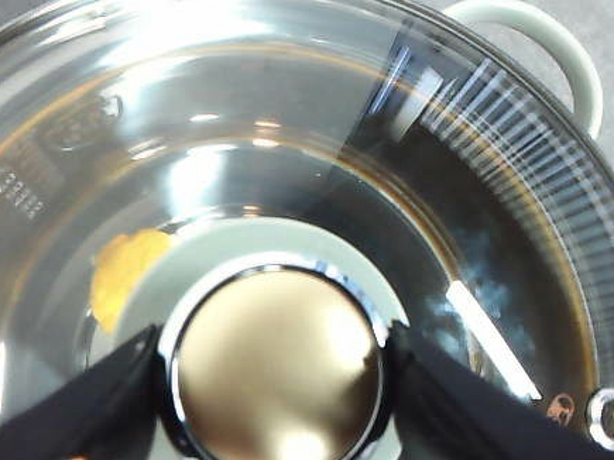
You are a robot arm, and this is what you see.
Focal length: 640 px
Which lies at the greater depth: the surface at (613, 83) or the side handle located at (546, 40)?
the surface at (613, 83)
Which lies at the greater depth: the surface at (10, 400) or the surface at (192, 333)?
the surface at (10, 400)
Which lies at the greater depth: the surface at (578, 184) or the surface at (281, 309)?
the surface at (578, 184)
Which lies at the greater depth: the surface at (448, 440) or the surface at (602, 69)?
the surface at (602, 69)
How far is the side handle located at (546, 40) away from the surface at (192, 333)?
188 mm
What's the length of the vector from the surface at (448, 440) to the surface at (10, 400)?
158 mm
Q: distance between the surface at (578, 184) and the surface at (281, 309)?
133 mm
